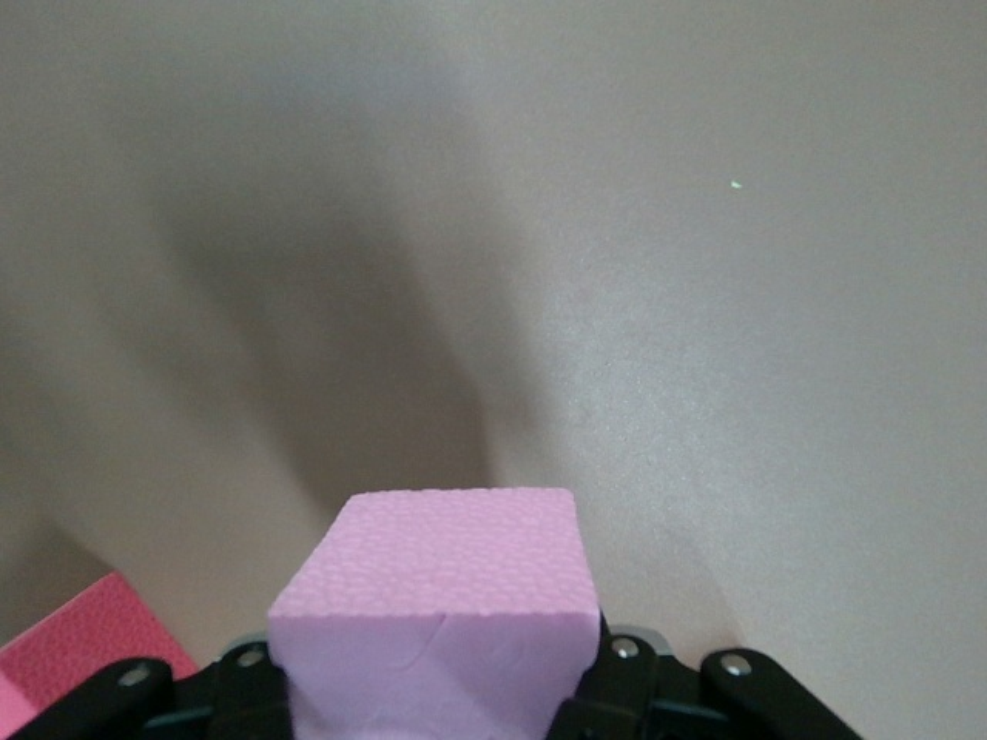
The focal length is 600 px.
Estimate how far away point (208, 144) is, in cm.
21.3
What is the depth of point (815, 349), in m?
0.221
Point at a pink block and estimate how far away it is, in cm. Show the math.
Position in the image: (440, 617)
Edge pixels: (269, 614), (599, 614)
Apparent size = 599 − 269 = 330 px
True size ≈ 5.6 cm
Depth = focal length × true size ÷ apparent size = 600 × 5.6 ÷ 330 = 10.2 cm
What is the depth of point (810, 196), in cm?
21.3
